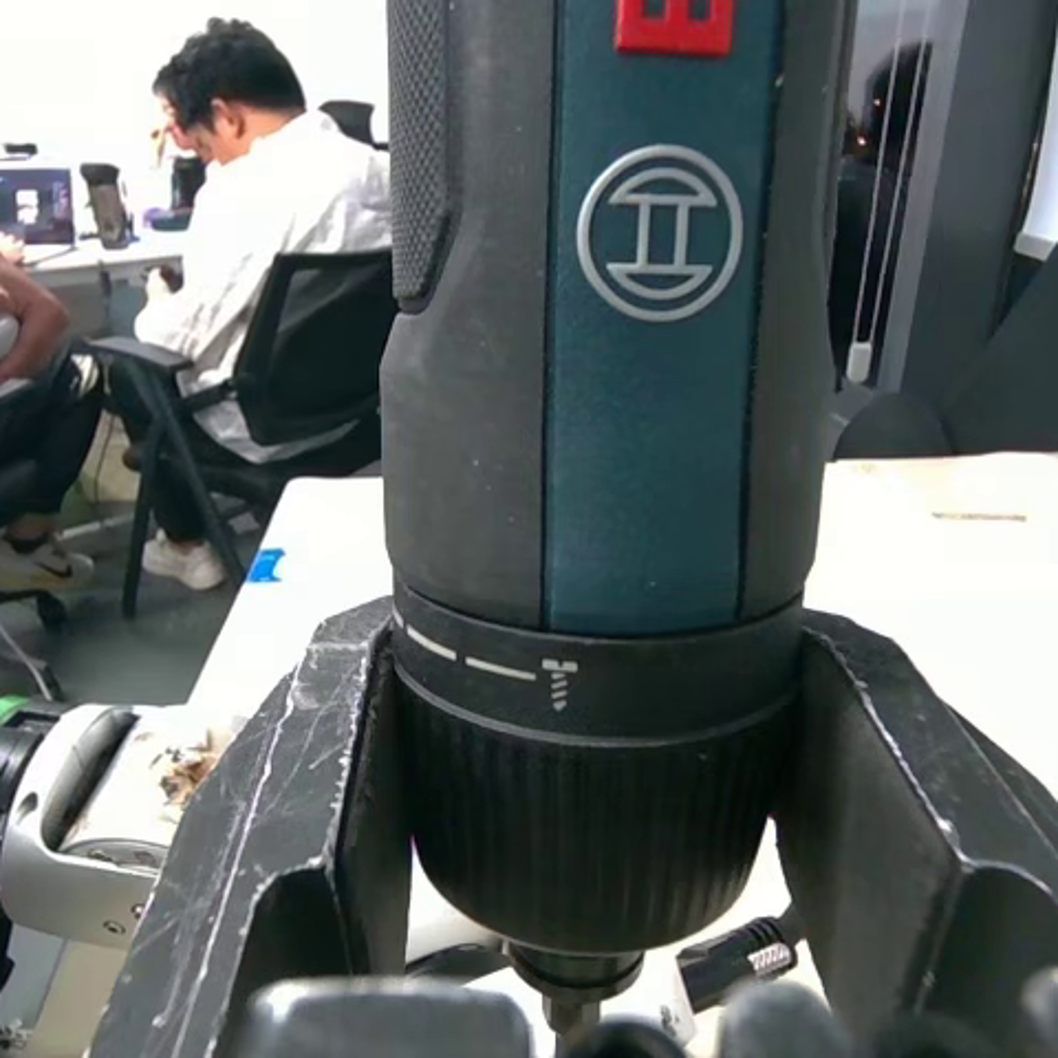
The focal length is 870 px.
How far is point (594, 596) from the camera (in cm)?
6.8
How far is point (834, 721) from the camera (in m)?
0.074
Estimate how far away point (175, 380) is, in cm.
150.0
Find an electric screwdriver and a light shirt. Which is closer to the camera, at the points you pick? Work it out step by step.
Electric screwdriver: pixel (605, 364), depth ≈ 6.5 cm
Light shirt: pixel (307, 192), depth ≈ 144.6 cm
Compare the depths: 6.5 < 144.6
Closer: electric screwdriver
